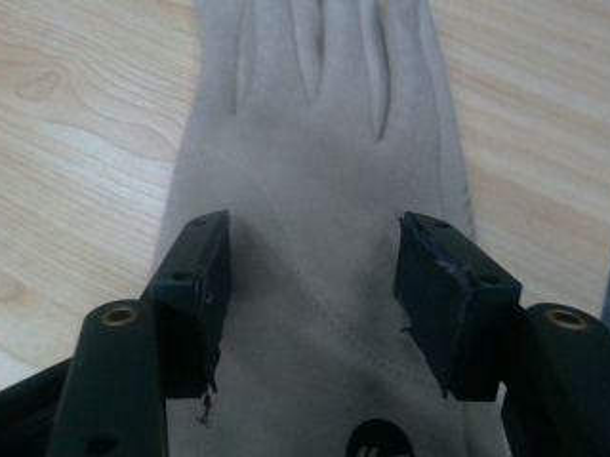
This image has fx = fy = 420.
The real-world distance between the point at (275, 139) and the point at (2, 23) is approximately 12.1 cm.
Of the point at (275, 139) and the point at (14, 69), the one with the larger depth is the point at (14, 69).
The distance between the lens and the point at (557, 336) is 6.5 cm.
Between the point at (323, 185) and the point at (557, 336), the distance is 6.3 cm.
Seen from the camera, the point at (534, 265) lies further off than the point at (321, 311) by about 2.8 cm.
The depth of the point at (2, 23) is 14.7 cm.
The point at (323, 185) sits 11.0 cm from the camera.
